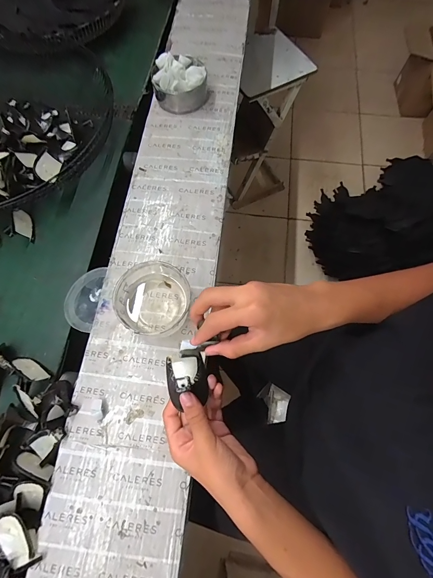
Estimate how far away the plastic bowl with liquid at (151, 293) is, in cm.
49.4
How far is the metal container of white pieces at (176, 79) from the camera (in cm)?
66.8
